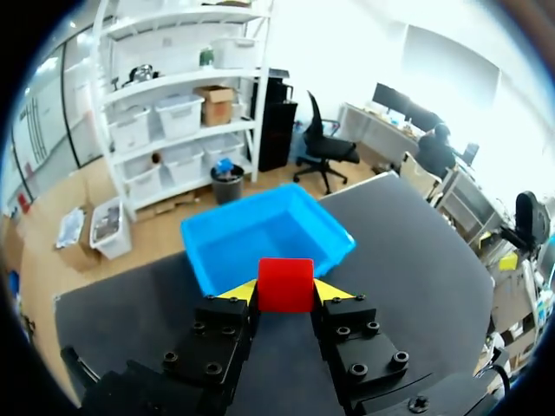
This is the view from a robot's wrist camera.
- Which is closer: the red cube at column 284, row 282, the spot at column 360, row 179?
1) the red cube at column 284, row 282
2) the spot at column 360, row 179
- 1
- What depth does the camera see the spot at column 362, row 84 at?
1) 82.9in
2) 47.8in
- 1
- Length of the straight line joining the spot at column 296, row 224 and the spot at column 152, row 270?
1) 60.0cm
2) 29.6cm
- 2
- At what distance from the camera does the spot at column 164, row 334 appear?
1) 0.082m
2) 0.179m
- 2
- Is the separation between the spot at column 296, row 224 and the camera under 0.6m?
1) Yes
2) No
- 1
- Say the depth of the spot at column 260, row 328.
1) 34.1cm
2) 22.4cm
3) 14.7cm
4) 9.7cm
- 2
